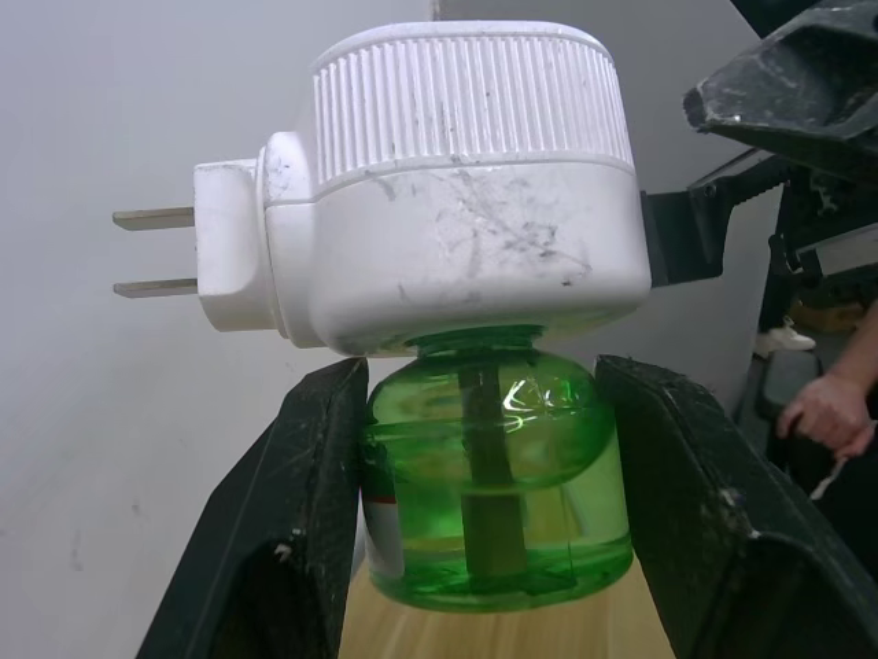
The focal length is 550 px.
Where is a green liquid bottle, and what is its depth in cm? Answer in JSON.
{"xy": [495, 497], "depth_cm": 7.5}
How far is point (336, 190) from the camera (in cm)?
7.3
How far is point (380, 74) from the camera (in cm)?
7.1
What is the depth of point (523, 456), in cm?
7.5
